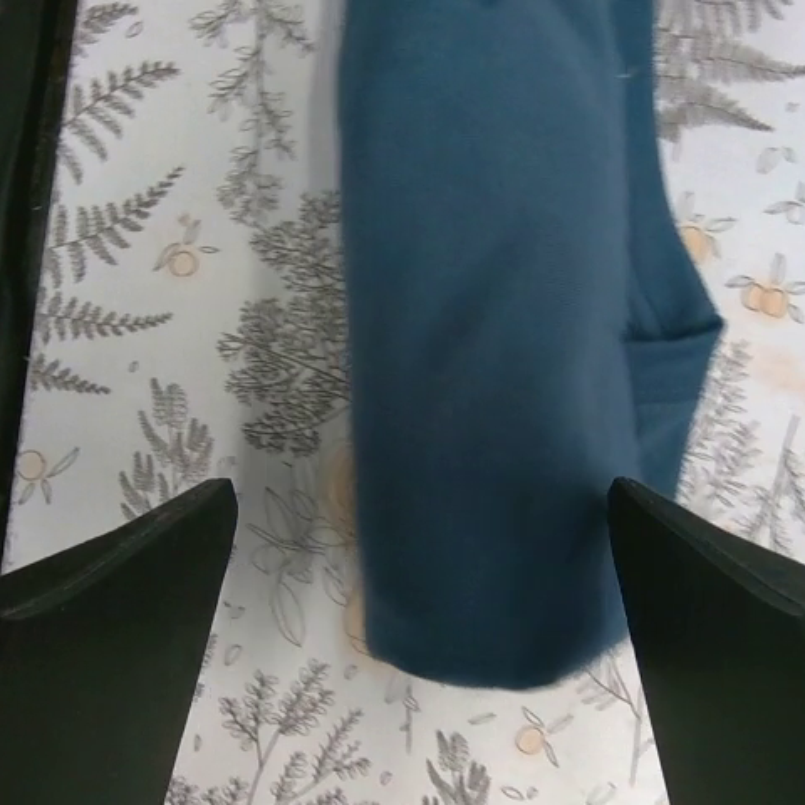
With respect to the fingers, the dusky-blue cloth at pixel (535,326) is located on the right.
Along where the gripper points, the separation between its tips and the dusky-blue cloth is 2.9 centimeters.
